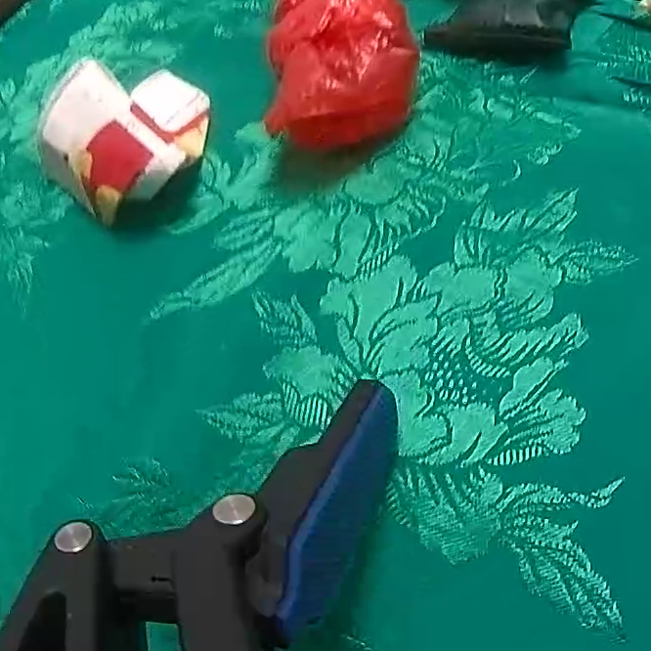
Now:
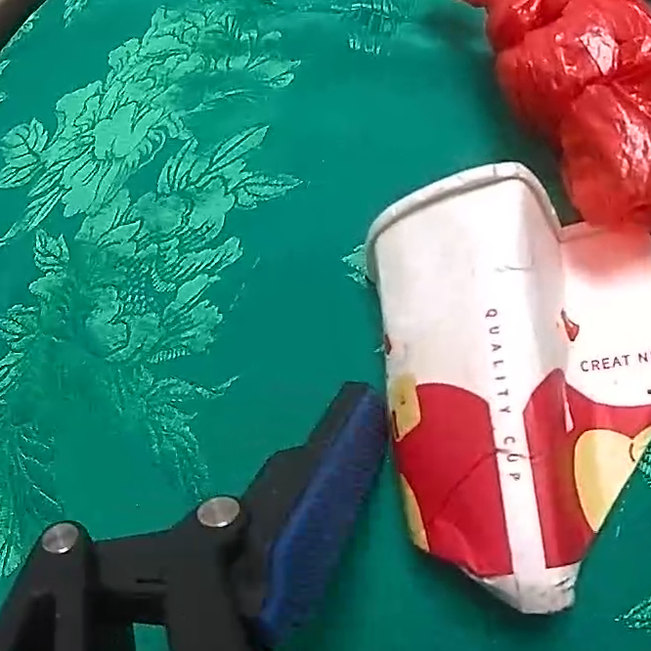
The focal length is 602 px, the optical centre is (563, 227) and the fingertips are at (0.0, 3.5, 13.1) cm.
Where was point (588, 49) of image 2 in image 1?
[311, 17]
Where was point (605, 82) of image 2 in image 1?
[311, 40]
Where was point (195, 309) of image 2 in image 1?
[61, 196]
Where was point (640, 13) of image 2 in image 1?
out of view
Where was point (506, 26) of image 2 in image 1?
[283, 9]
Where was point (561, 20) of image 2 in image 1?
[308, 0]
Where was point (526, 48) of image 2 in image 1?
[282, 21]
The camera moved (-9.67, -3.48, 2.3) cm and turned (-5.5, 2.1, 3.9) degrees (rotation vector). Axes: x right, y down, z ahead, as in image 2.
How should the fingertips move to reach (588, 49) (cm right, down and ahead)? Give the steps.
Match in image 1: (311, 17)
Lens distortion: too large to triangulate
Estimated depth ~ 13.8 cm
Right of the camera = (x - centre x) * depth / focal length = (588 - 563) * 13.8 / 602 = 0.6 cm
Down from the camera = (y - centre y) * depth / focal length = (49 - 227) * 13.8 / 602 = -4.1 cm
From the fingertips = (right, down, depth) - fingertips = (0.6, -4.1, 13.8) - (0.0, 3.5, 13.1) = (0.6, -7.6, 0.7) cm
Would the fingertips close on that exact spot? no
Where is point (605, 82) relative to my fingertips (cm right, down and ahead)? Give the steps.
Match in image 1: (311, 40)
Lens distortion: too large to triangulate
Estimated depth ~ 13.6 cm
Right of the camera = (x - centre x) * depth / focal length = (605 - 563) * 13.6 / 602 = 0.9 cm
Down from the camera = (y - centre y) * depth / focal length = (82 - 227) * 13.6 / 602 = -3.3 cm
From the fingertips = (right, down, depth) - fingertips = (0.9, -3.3, 13.6) - (0.0, 3.5, 13.1) = (0.9, -6.8, 0.5) cm
Would the fingertips close on that exact spot? no
